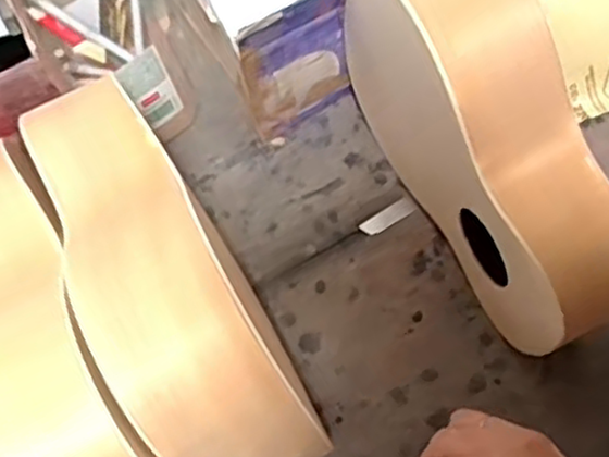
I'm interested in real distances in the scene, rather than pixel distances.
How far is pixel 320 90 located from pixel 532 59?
0.723 ft

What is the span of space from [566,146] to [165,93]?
0.300 metres

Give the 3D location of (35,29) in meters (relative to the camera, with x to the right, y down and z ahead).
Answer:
(-0.178, -0.134, 0.567)

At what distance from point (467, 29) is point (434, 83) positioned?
3.5 centimetres

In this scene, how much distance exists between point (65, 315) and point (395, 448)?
0.830 ft

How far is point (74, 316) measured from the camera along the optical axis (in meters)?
0.376

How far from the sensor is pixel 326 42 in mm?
557

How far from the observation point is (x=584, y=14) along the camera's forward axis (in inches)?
22.92

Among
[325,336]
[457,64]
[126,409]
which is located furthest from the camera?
[325,336]

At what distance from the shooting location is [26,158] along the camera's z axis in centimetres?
47.9

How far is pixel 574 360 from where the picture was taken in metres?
0.532

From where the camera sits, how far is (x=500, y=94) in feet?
1.389

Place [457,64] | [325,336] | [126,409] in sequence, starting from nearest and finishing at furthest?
[126,409]
[457,64]
[325,336]

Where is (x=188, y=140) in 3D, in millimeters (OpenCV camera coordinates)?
(-86, -67, 627)

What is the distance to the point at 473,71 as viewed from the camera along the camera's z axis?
0.415 meters

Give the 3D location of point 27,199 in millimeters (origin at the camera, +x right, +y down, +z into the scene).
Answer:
(-152, -15, 464)

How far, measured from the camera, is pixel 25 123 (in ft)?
1.586

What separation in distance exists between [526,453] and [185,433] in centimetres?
17.9

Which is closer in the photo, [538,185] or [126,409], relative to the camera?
[126,409]

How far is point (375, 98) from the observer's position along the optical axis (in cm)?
56.8

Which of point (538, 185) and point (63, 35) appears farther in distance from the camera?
point (63, 35)

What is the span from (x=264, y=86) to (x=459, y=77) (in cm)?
18.7
